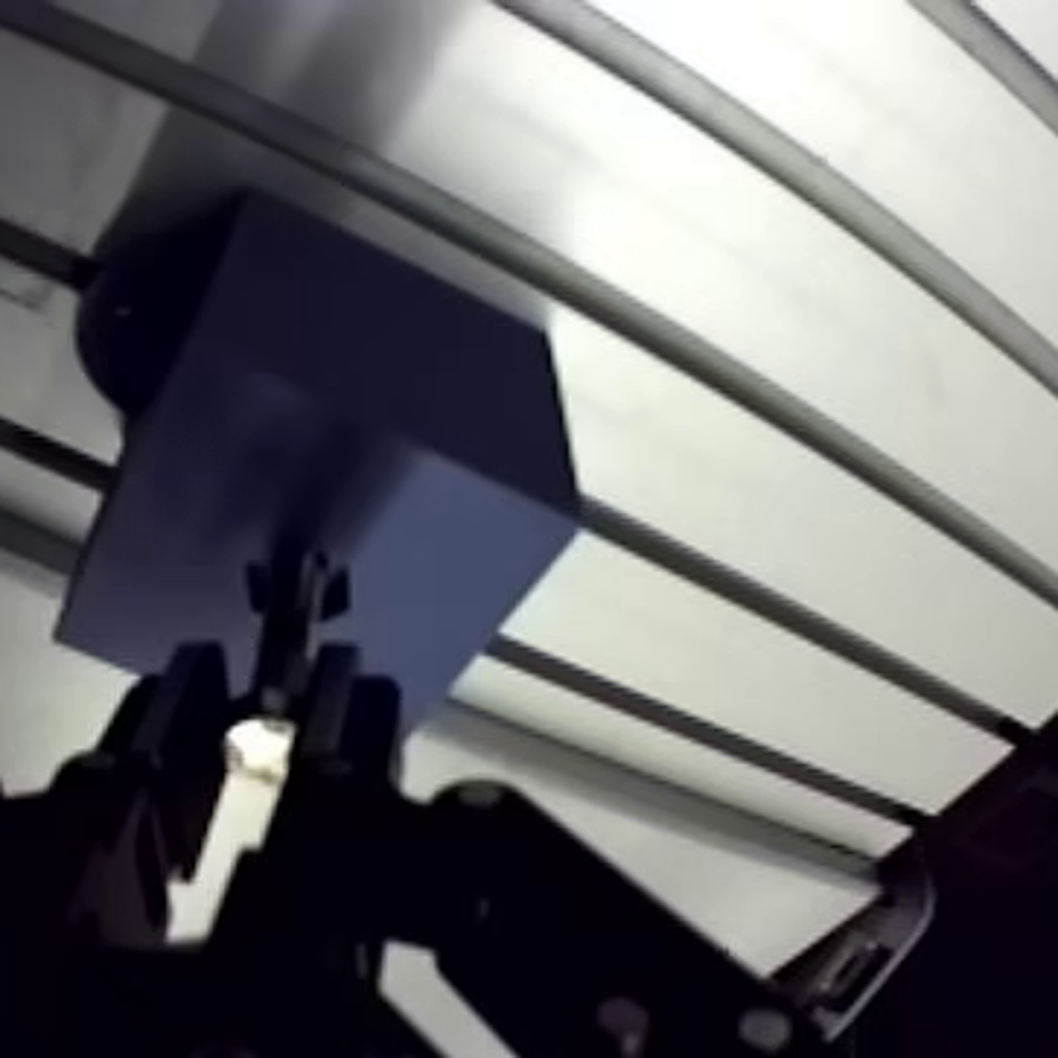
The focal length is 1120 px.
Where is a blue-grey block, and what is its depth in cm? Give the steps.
Location: (333, 394)
Endpoints: (130, 422), (577, 502)
Size in the image = sqrt((577 - 130)^2 + (502 - 422)^2) = 454 px
Actual size ≈ 7.8 cm
Depth = focal length * actual size / size in the image = 1120 * 7.8 / 454 = 19.2 cm
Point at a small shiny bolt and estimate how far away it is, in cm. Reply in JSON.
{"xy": [762, 1021], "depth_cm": 9.3}
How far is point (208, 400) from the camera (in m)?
0.17
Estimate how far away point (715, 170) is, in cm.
22.1
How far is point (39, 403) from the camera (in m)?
0.25
